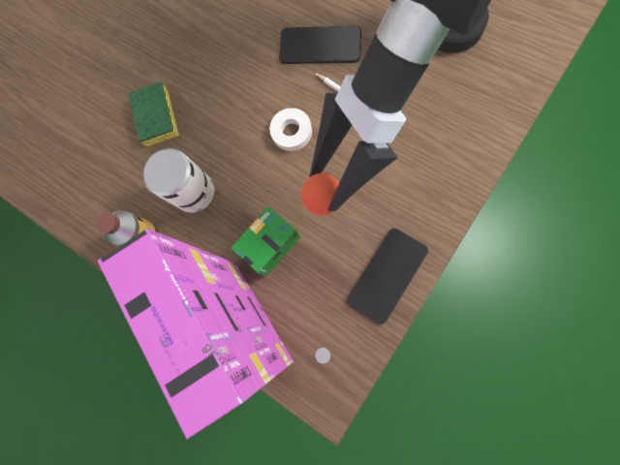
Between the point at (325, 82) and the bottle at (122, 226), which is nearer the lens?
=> Of the bottle at (122, 226) and the point at (325, 82), the lower depth value goes to the bottle at (122, 226).
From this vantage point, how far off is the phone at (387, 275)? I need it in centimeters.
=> From where the picture was taken, the phone at (387, 275) is about 62.1 cm away.
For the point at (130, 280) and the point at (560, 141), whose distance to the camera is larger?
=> Of the point at (130, 280) and the point at (560, 141), the one sitting further away is the point at (560, 141).
